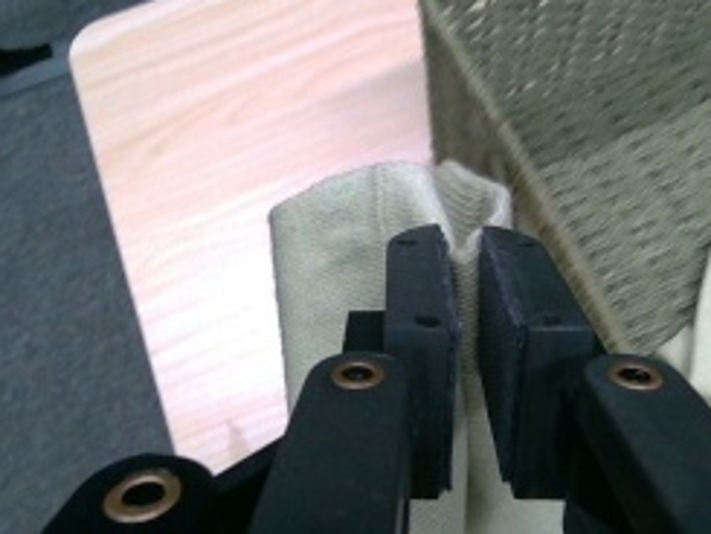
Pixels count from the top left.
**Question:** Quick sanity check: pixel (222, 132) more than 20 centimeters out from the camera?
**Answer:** Yes

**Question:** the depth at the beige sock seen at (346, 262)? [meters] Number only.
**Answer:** 0.13

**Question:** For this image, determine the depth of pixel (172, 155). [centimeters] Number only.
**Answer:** 39

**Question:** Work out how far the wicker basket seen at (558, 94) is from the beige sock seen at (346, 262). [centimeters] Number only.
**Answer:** 28

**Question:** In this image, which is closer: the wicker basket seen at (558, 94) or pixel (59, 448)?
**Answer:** wicker basket seen at (558, 94)

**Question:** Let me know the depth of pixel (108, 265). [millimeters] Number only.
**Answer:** 1089

